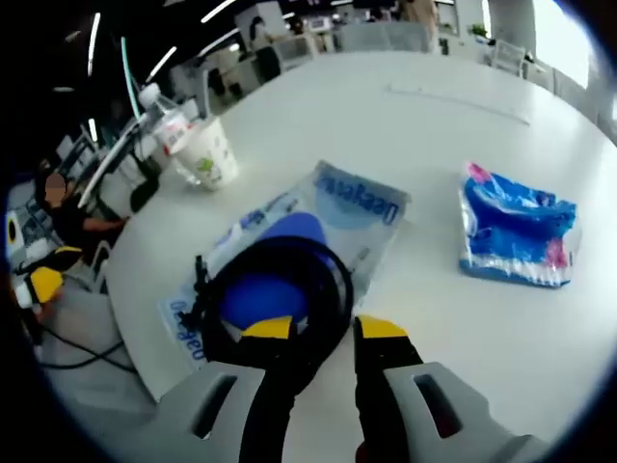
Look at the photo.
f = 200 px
So how far is the spot at pixel [384, 113] from the spot at pixel [446, 313]? Answer in millimeters.
Approximately 264 millimeters
depth check: the spot at pixel [246, 80] vs the spot at pixel [155, 189], which is farther
The spot at pixel [246, 80]
Tell me how far into the scene the spot at pixel [456, 295] sits, measured from the camera. Answer in millimeters.
Approximately 107 millimeters
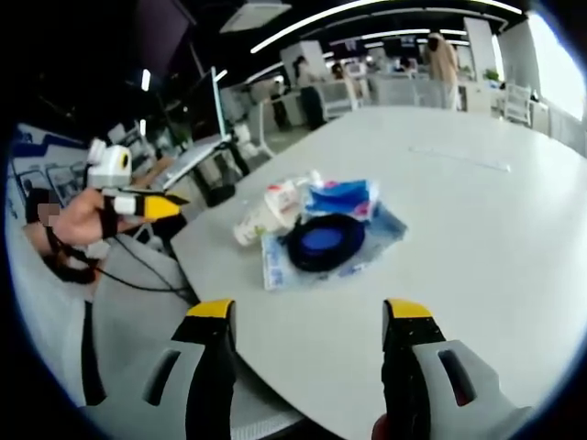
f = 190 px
So how far is the spot at pixel [395, 134] from the spot at pixel [277, 67]? Answer in millimeters.
Approximately 4244 millimeters
depth check: the spot at pixel [280, 165] vs the spot at pixel [277, 67], which is farther
The spot at pixel [277, 67]
Tell me how far into the scene the spot at pixel [455, 185] sits, measured from the camera. Answer in millimeters.
Approximately 294 millimeters
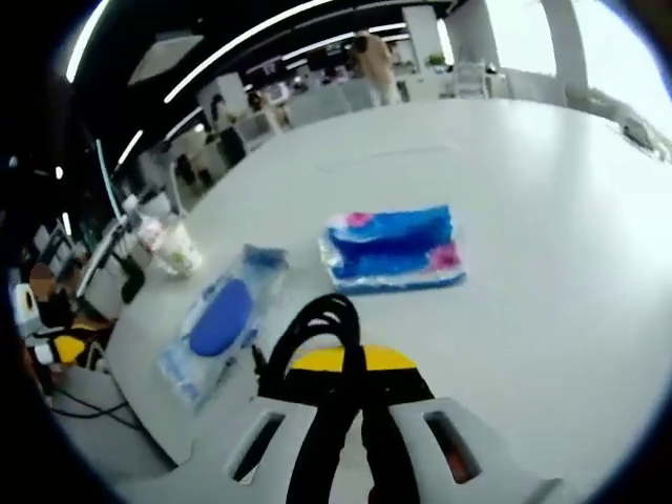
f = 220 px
So how far is the spot at pixel [386, 280] from the spot at pixel [227, 112]? Answer in millimeters.
Approximately 3686 millimeters
depth check: the spot at pixel [386, 280] vs the spot at pixel [190, 174], which is farther
The spot at pixel [190, 174]
Tell me how far into the scene the spot at pixel [227, 112] sits, measured from the camera. Answer in millimeters.
Approximately 2614 millimeters
